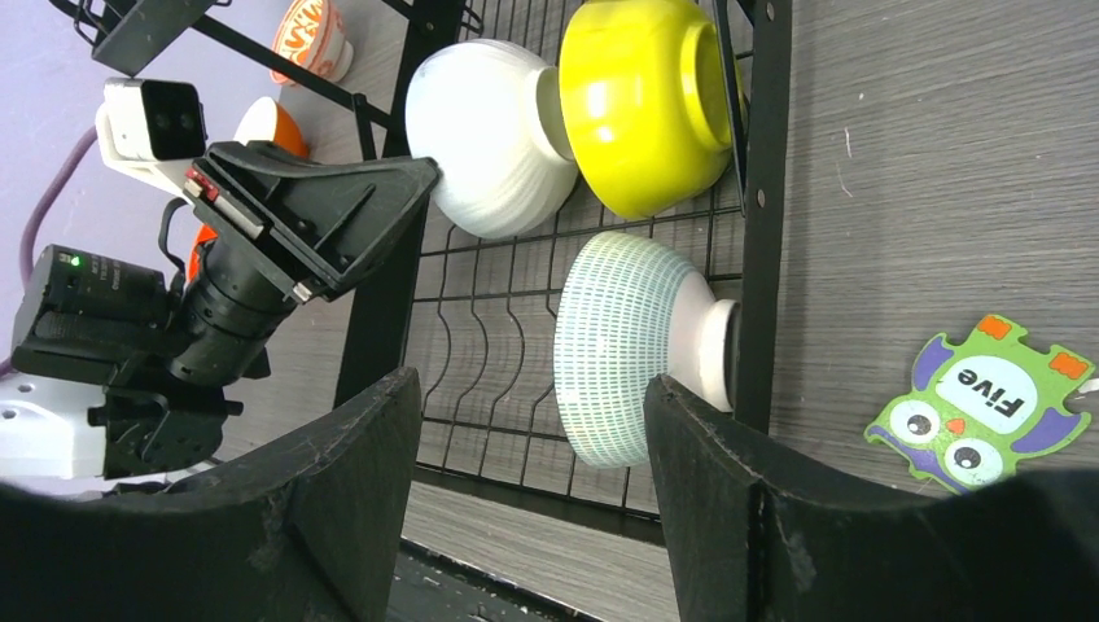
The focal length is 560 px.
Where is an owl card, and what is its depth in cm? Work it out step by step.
Location: (983, 417)
Opposite edges: (938, 481), (1032, 348)
Size in the image = sqrt((1032 - 938)**2 + (481 - 348)**2) = 163 px
Real size ~ 6.1 cm
Distance from the camera = focal length * real size / size in the image = 560 * 6.1 / 163 = 21.0 cm
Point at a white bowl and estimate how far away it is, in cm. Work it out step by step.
Location: (482, 106)
Opposite edges: (469, 42), (509, 235)
Size in the image = sqrt((509 - 469)**2 + (235 - 42)**2) = 197 px
Real size ~ 10.7 cm
Distance from the camera = focal length * real size / size in the image = 560 * 10.7 / 197 = 30.4 cm
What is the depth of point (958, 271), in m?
0.243
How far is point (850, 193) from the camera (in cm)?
27.7
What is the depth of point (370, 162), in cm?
30.1
